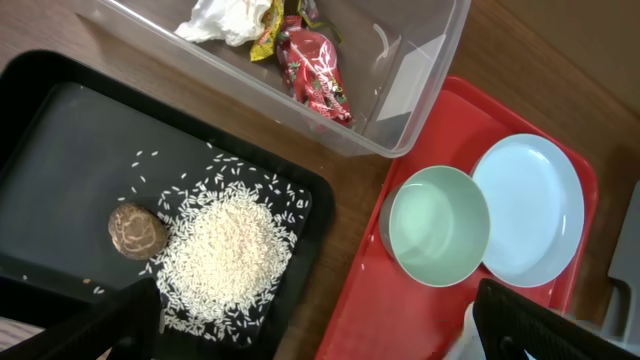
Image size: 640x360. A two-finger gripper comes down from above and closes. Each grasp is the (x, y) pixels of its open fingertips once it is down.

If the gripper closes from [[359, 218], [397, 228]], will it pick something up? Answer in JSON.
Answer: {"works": true}

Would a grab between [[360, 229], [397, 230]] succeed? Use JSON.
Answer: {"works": true}

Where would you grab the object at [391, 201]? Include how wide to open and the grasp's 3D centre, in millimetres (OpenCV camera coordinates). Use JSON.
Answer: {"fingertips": [[357, 211], [402, 209]], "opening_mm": 52, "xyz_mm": [62, 31, 338]}

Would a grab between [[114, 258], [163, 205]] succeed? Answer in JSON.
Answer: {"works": true}

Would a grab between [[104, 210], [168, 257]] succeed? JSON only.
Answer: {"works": true}

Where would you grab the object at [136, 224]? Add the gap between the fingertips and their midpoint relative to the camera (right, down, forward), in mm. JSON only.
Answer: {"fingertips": [[112, 258], [165, 205]], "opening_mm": 60, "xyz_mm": [-155, 43, 276]}

